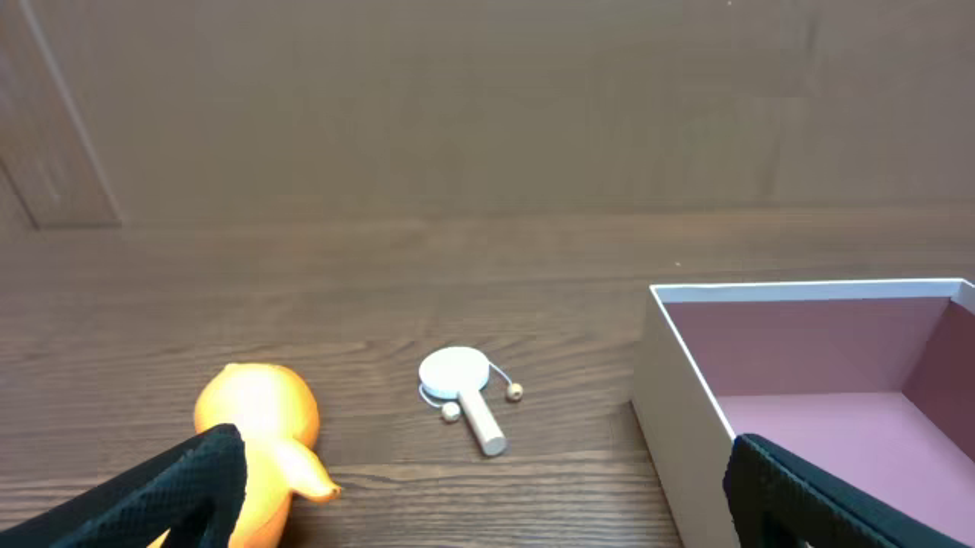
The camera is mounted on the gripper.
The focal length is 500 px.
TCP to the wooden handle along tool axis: 16.3 cm
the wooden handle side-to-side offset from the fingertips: 0.6 cm to the left
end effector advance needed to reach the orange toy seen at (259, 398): 13.6 cm
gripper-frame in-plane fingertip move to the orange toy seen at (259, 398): 12.3 cm to the left, 10.2 cm down
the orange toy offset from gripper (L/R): 12.3 cm to the left
